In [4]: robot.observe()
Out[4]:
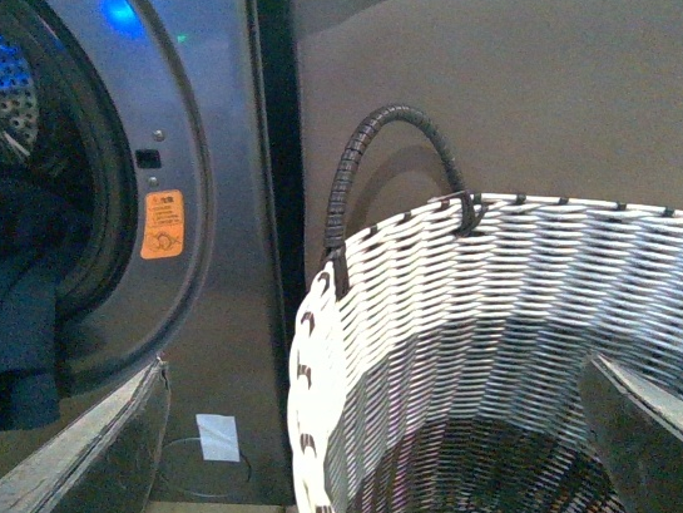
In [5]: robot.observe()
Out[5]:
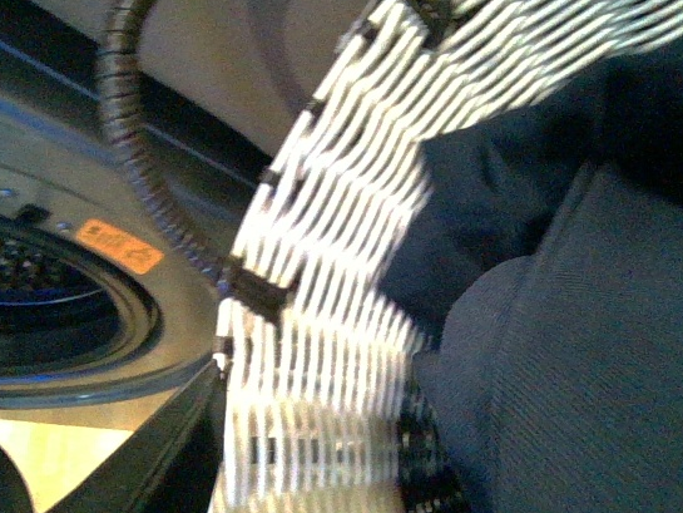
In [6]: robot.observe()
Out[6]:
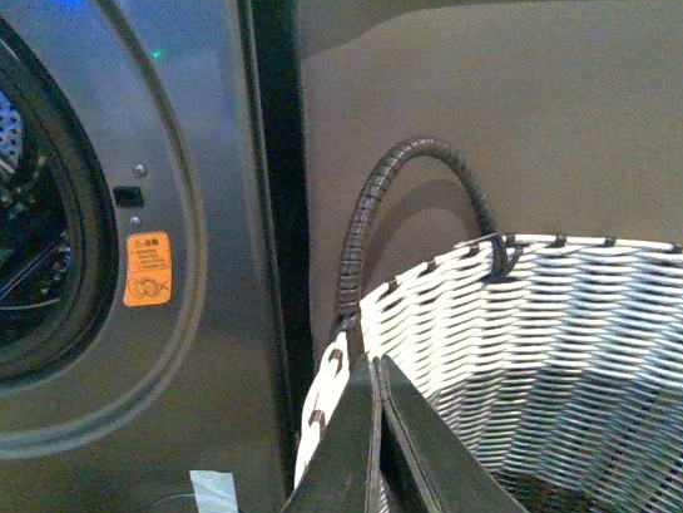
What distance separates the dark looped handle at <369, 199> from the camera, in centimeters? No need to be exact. 25
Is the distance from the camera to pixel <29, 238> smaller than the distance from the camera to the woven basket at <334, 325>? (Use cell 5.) No.
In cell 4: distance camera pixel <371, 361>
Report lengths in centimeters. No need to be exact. 32
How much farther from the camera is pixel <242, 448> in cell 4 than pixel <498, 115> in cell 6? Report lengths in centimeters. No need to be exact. 14
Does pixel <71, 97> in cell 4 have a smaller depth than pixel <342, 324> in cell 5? No.
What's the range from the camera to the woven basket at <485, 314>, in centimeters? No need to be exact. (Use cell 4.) 37
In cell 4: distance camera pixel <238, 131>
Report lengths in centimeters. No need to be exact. 31
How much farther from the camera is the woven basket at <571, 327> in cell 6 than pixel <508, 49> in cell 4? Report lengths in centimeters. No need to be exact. 8
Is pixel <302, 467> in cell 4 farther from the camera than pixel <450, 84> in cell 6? No.
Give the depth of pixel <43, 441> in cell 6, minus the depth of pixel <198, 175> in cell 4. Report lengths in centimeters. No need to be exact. 13
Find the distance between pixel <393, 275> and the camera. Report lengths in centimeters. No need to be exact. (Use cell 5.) 25
